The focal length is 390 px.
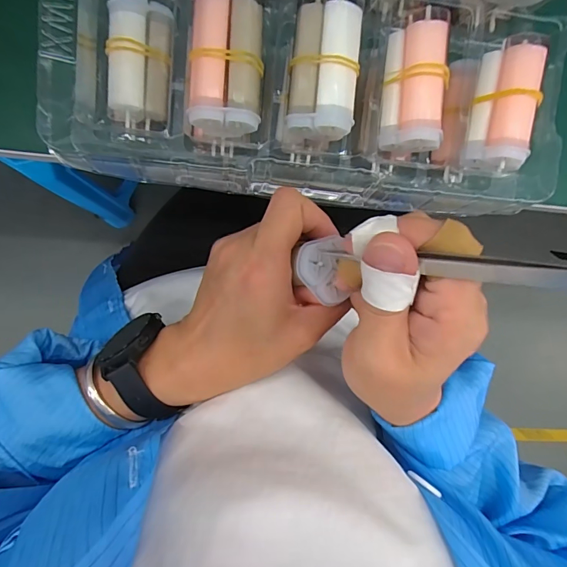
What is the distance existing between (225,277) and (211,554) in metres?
0.124

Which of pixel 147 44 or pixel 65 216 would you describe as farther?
pixel 65 216

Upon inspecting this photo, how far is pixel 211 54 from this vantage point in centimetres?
19.4

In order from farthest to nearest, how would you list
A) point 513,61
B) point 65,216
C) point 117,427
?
point 65,216 > point 117,427 > point 513,61

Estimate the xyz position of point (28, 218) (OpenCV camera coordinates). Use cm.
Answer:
(-67.7, -17.1, 102.5)

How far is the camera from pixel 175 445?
0.203 m

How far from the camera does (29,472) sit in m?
0.243

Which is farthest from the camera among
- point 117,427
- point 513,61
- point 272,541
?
point 117,427

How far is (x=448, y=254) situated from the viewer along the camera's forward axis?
0.533 ft

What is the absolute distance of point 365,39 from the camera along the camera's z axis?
253mm

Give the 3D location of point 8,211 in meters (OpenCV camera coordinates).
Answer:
(-0.713, -0.185, 1.001)

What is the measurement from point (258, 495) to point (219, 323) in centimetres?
8.6

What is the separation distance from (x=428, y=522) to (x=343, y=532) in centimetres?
4.6

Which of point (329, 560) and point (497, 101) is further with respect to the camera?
point (497, 101)

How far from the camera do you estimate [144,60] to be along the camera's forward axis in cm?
22.6

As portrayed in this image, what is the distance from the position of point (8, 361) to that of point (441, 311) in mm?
273

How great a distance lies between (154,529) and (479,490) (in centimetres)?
23.6

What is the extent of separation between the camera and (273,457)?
0.667 feet

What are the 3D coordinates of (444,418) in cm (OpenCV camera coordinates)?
(9.4, 7.9, 23.1)

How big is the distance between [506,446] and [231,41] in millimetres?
317

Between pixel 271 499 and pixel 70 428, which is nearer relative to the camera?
pixel 271 499

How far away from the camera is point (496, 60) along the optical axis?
0.741 feet

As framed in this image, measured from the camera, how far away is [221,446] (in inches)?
8.09
